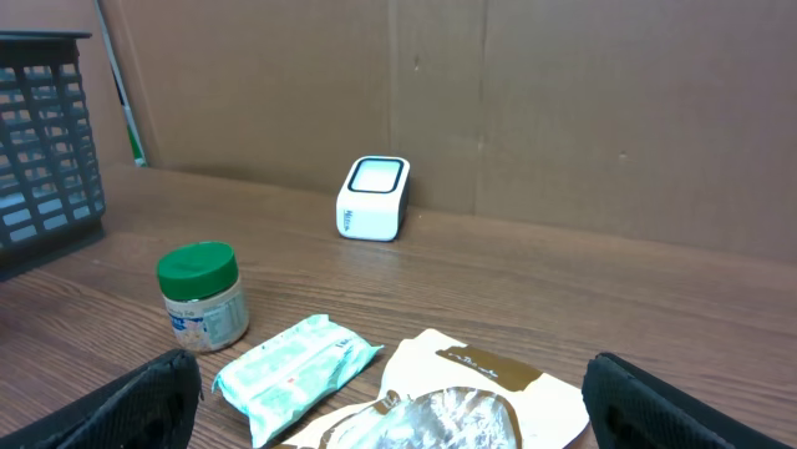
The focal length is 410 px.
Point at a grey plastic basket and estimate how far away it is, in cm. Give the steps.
Pixel: (51, 187)
Opposite edges: (52, 33), (52, 248)
Size in pixels = 248 - 33 = 215 px
Actual size ≈ 28.2 cm
Depth = focal length · actual size / size in pixels = 410 · 28.2 / 215 = 53.8 cm
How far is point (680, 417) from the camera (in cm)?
6.4
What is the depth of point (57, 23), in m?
0.80
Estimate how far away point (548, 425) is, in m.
0.28
